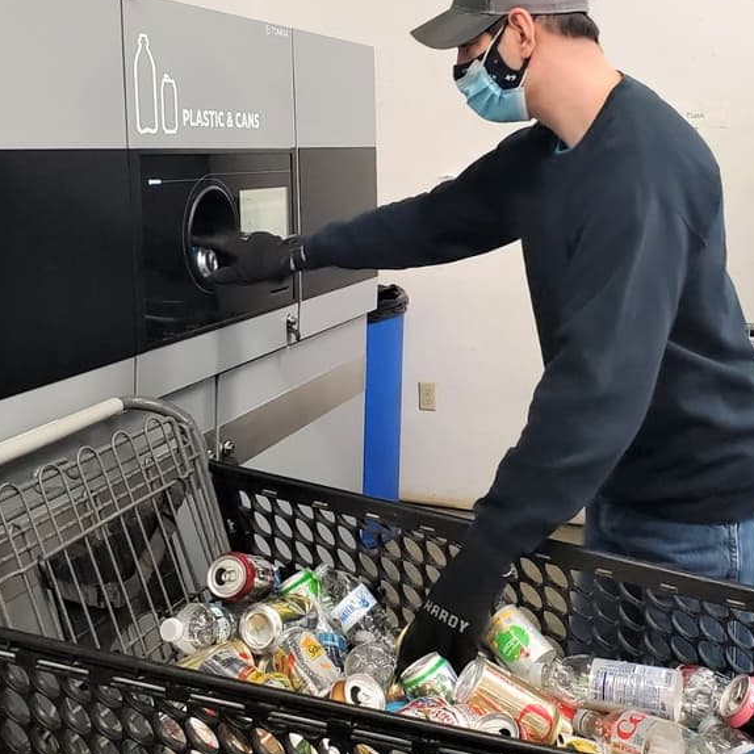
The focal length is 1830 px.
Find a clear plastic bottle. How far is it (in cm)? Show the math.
Pixel: (611, 685)
Edge pixels: (528, 673), (682, 695)
Apparent span = √((682 − 528)² + (695 − 673)²) = 156 px
Actual span ≈ 17.8 cm
Depth = focal length × actual span ÷ apparent span = 1830 × 17.8 ÷ 156 = 208.8 cm
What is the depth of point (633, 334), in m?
2.071
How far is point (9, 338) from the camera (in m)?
2.166
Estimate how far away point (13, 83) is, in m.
2.157
